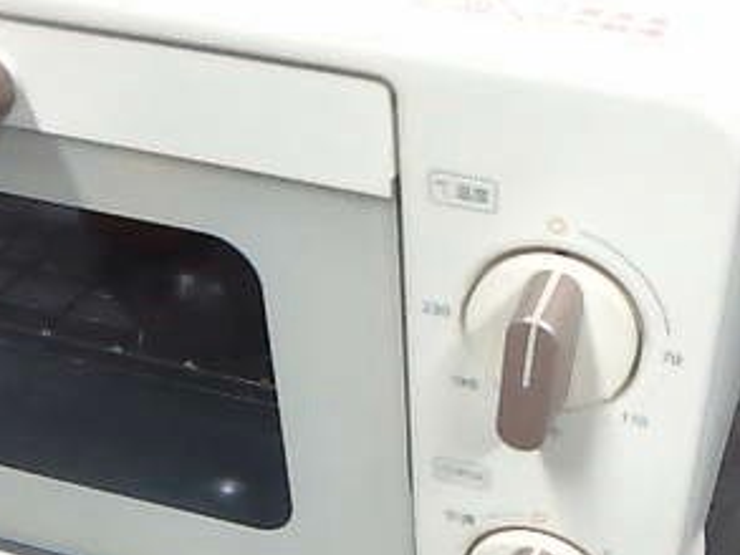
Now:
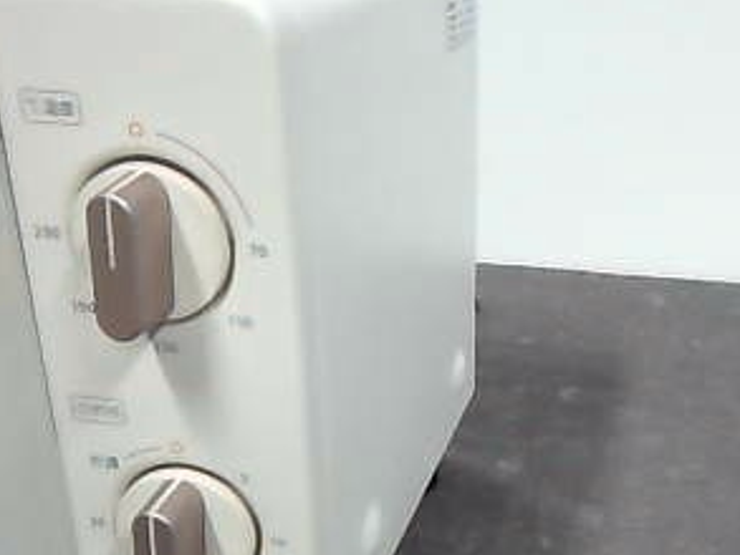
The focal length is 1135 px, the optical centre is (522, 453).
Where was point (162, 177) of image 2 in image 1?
[580, 279]
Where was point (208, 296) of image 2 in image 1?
[605, 392]
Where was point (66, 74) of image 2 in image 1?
[487, 162]
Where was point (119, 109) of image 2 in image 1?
[543, 205]
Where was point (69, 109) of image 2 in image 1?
[483, 197]
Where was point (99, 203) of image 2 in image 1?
[524, 326]
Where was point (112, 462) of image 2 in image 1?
[468, 519]
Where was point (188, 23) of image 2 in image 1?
[642, 126]
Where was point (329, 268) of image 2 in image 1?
[727, 351]
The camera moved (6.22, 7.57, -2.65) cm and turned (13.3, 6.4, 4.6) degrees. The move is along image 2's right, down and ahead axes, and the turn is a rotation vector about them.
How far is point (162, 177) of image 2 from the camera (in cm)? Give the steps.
In image 1: (580, 279)
Lens distortion: small
Without the rotation = (580, 279) rotated by (-13.3, -6.4, -4.6) degrees = (449, 545)
Shift in y = 545 - 177 = 368 px
Pixels from centre = 545 - 453 = 92 px
Depth = (focal length * move down - pixels from centre * move ahead) / shift = (1135 * 7.57 - 92 * (-2.65)) / 368 = (8591.95 - (-243.8)) / 368 = 8835.75 / 368 = 24.0 cm
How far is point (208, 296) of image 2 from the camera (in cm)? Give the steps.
In image 1: (605, 392)
Lens distortion: small
Without the rotation = (605, 392) rotated by (-13.3, -6.4, -4.6) degrees = (483, 656)
Shift in y = 656 - 296 = 360 px
Pixels from centre = 656 - 453 = 203 px
Depth = (focal length * move down - pixels from centre * move ahead) / shift = (1135 * 7.57 - 203 * (-2.65)) / 360 = (8591.95 - (-537.95)) / 360 = 9129.9 / 360 = 25.4 cm
